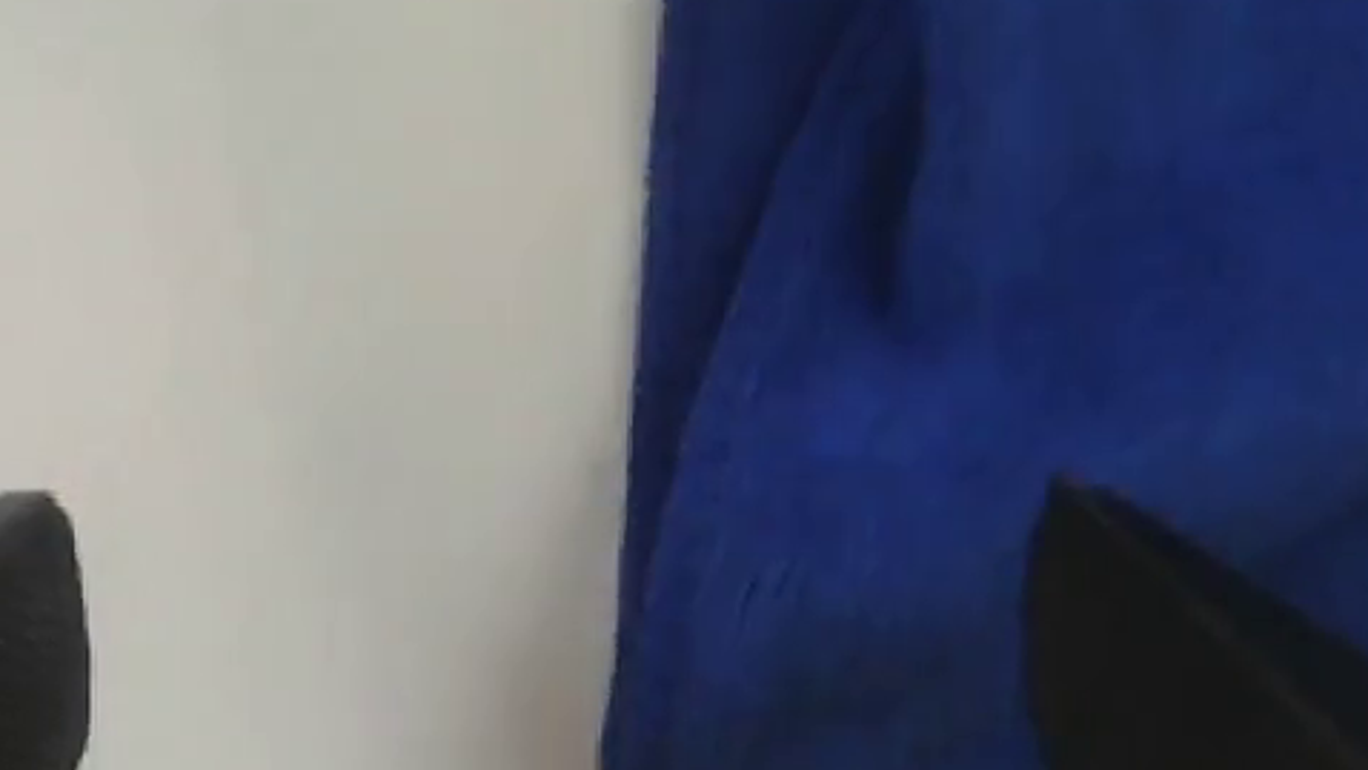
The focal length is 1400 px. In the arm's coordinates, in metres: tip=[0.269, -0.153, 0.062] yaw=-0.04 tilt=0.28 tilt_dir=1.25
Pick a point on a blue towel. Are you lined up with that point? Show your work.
Blue towel: at (1051, 156)
Going straight down, the gripper lands at: (510, 421)
Error right in the image ~ 0.057 m
Error up in the image ~ 0.035 m
Image right, in the arm's axes = (cos(yaw), sin(yaw)) = (cos(-0.04), sin(-0.04)) = (0.999, -0.040)
Image up, in the arm's axes = (-sin(yaw), cos(yaw)) = (0.040, 0.999)
Move = error right * image right + error up * image up = 0.057 * (0.999, -0.040) + 0.035 * (0.040, 0.999) = (0.058, 0.033) m
New position = tip + move = (0.269, -0.153) + (0.058, 0.033) = (0.327, -0.120) m
Distance to move = sqrt(0.058**2 + 0.033**2) = 0.067 m
Lined up (within 0.02 m)? 0.067 >= 0.02, so no
